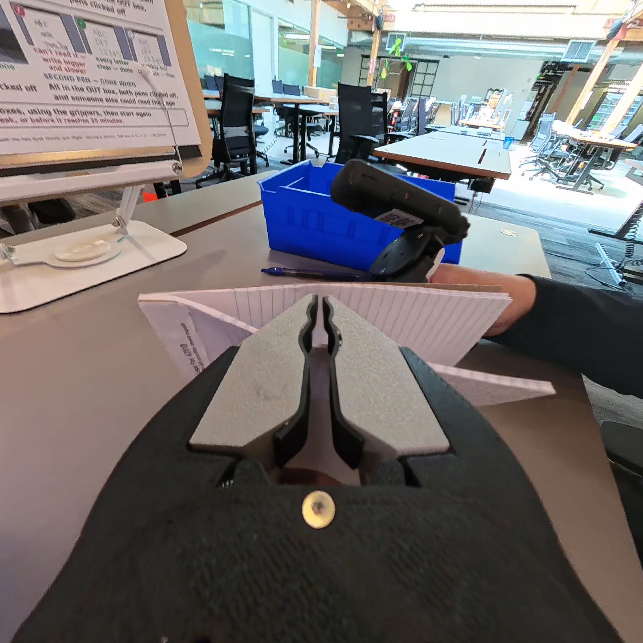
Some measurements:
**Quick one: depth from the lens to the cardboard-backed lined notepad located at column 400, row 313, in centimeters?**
16.8 centimeters

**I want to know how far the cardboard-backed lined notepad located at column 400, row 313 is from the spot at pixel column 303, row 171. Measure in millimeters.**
453 millimeters

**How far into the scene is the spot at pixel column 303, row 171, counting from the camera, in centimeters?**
51.4 centimeters

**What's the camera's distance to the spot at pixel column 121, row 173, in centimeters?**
28.0 centimeters

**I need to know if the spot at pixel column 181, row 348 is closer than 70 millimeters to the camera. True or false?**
false

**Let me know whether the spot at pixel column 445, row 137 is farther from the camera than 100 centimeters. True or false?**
true

